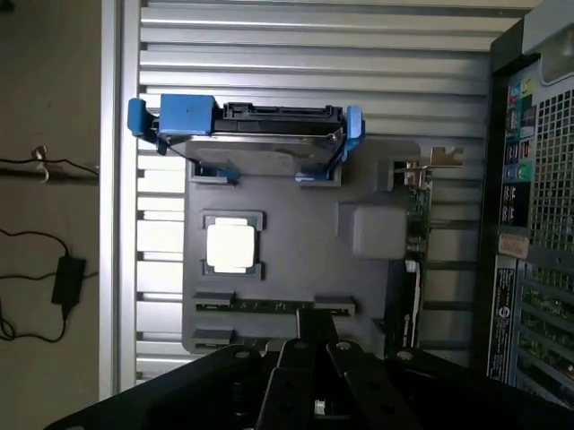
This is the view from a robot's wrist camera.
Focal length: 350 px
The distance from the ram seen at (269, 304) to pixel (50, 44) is 1.35 m.
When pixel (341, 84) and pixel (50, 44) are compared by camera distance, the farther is pixel (50, 44).
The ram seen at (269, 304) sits 0.33 m from the camera.
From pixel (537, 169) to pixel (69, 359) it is 1.45 m.
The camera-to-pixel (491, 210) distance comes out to 0.31 m.
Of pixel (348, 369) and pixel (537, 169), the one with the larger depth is pixel (537, 169).
